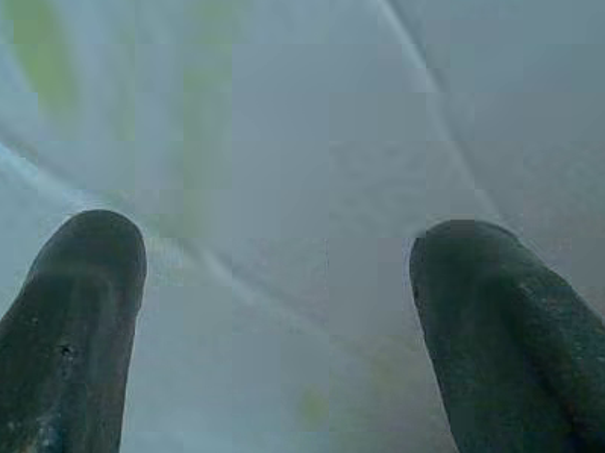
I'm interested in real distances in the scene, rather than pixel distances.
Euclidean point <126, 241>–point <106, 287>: 0.02m
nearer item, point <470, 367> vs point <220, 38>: point <470, 367>
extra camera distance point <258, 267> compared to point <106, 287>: 0.15m
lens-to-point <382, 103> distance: 0.19m
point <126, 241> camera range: 0.09m
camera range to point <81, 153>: 0.17m
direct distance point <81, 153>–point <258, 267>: 0.09m
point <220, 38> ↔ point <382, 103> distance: 0.06m
